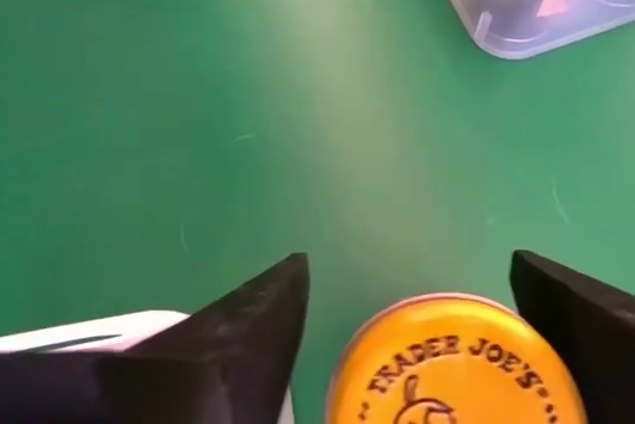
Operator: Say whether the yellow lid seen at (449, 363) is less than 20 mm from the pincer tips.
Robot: no
